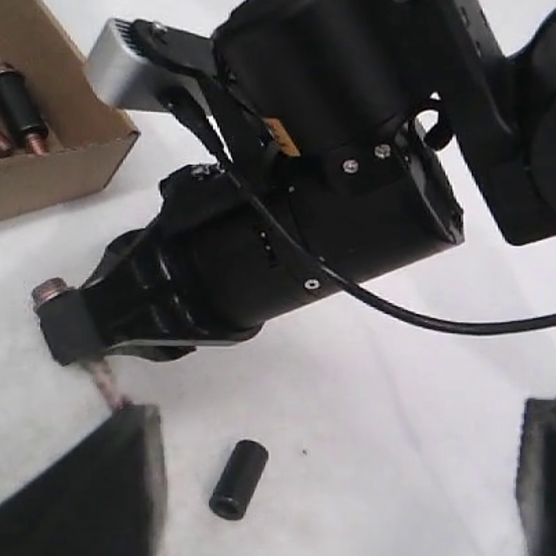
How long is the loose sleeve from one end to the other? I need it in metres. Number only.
0.036

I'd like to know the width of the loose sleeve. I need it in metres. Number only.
0.017

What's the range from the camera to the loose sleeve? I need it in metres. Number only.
0.306

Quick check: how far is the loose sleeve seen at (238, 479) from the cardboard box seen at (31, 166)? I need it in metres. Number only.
0.167

